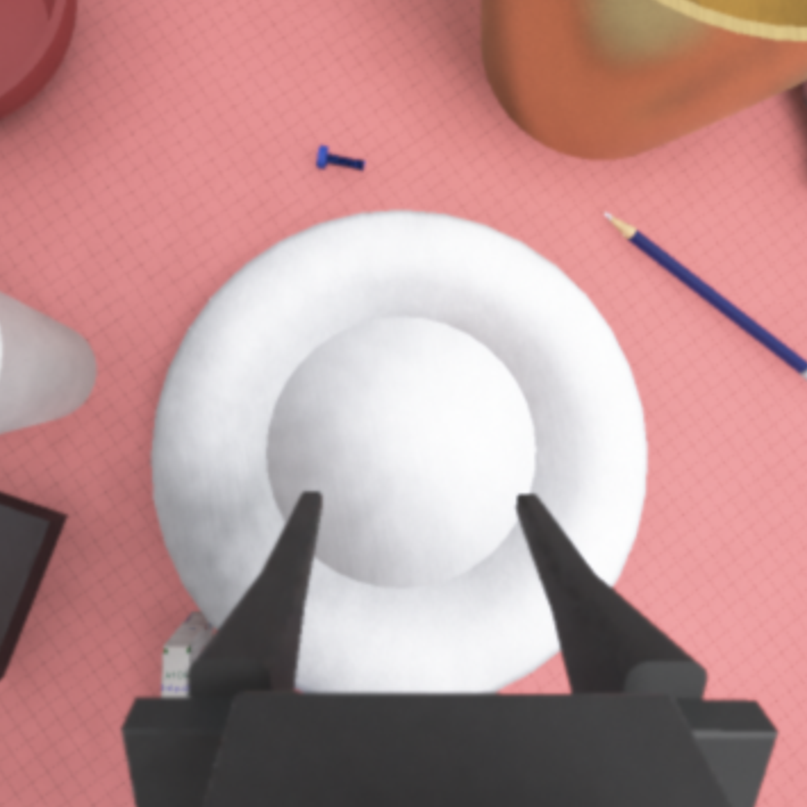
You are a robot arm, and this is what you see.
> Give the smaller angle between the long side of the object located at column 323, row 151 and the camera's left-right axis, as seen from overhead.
11°
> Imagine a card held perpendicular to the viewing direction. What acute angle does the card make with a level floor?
4°
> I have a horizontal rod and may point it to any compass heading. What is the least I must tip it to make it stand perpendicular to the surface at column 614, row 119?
11°
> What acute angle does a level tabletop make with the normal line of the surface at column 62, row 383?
7°
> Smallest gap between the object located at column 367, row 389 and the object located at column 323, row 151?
28 mm
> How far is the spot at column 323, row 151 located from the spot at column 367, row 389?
118 mm
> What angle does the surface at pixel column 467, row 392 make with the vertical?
90°
